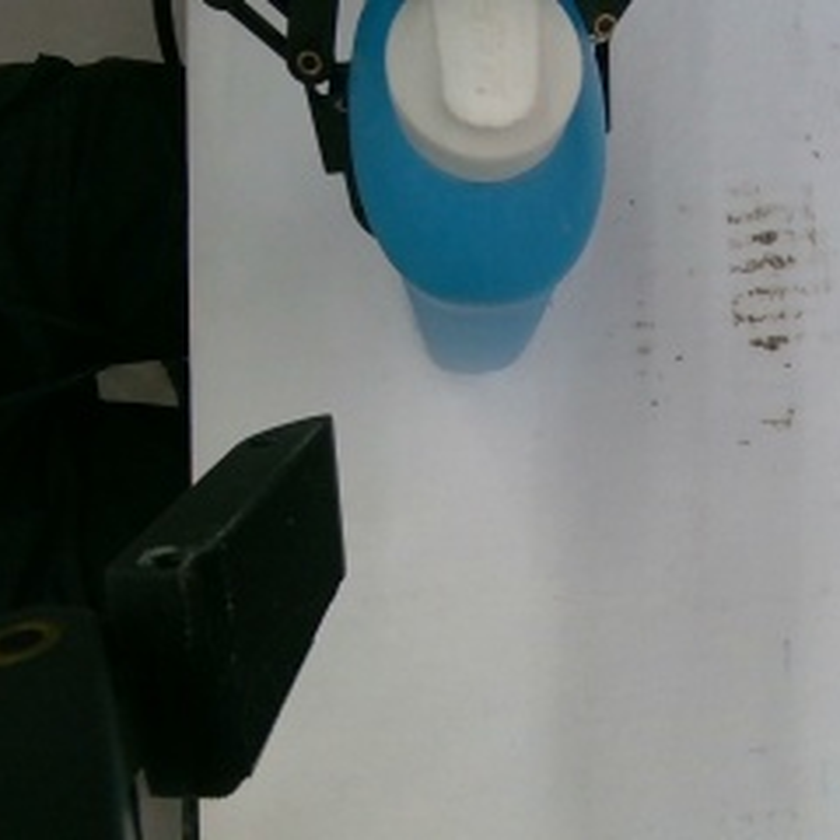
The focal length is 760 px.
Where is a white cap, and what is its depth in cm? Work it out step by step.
Location: (484, 64)
Opposite edges: (393, 91), (575, 91)
Size in the image = 575 - 393 = 182 px
True size ≈ 3.1 cm
Depth = focal length × true size / size in the image = 760 × 3.1 / 182 = 12.9 cm
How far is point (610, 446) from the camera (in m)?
0.314
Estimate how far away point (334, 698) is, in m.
0.300
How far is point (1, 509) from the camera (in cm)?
38.7
